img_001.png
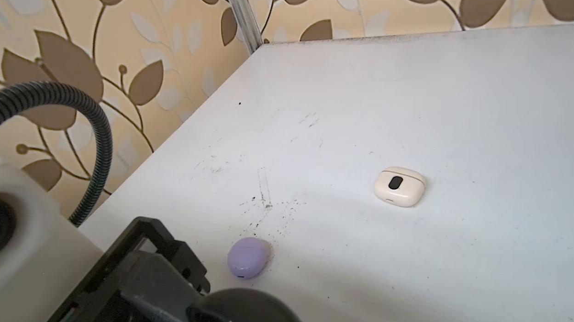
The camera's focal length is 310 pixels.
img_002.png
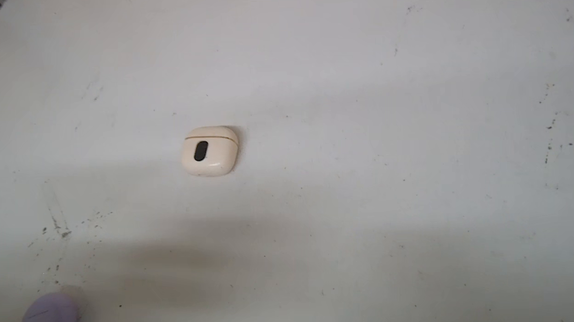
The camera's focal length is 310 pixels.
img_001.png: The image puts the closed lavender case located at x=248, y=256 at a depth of 36.6cm.
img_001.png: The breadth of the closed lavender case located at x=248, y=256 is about 5.2cm.
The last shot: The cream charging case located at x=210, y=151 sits 27.3cm from the camera.
